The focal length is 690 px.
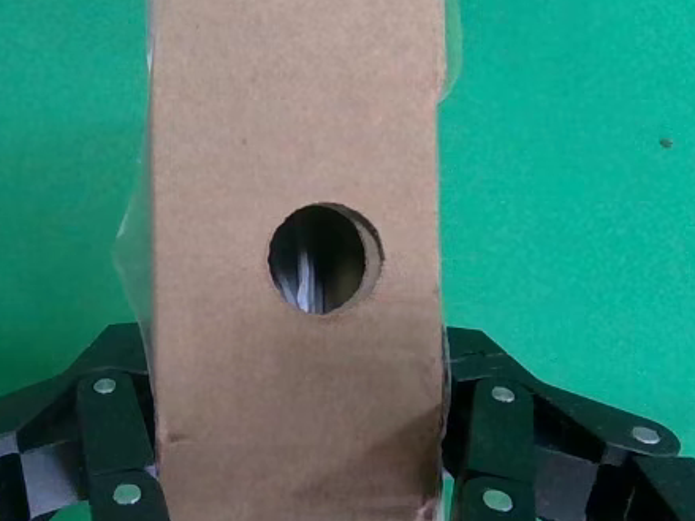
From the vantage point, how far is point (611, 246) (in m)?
0.400

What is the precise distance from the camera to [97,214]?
0.357 metres

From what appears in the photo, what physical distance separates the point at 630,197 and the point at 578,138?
0.043m

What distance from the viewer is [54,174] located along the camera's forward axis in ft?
1.165

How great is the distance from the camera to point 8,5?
1.167 ft

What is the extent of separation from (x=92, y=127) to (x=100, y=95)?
0.058 ft

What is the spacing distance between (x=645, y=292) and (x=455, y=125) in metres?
0.138

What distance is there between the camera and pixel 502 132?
0.393 metres

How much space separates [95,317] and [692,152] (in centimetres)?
33.7

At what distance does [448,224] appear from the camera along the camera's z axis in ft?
1.267

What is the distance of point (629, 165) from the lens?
0.403 meters

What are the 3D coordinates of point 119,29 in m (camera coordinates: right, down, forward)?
(-0.124, -0.126, 0.365)

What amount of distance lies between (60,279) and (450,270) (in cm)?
21.0

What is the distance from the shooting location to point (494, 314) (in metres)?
0.389

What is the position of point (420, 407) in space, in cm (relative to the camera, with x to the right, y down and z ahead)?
(1.2, 2.6, 12.4)

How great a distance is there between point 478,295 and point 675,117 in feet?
0.477

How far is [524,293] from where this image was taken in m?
0.392

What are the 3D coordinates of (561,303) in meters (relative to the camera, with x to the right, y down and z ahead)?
(0.114, 0.024, 0.394)
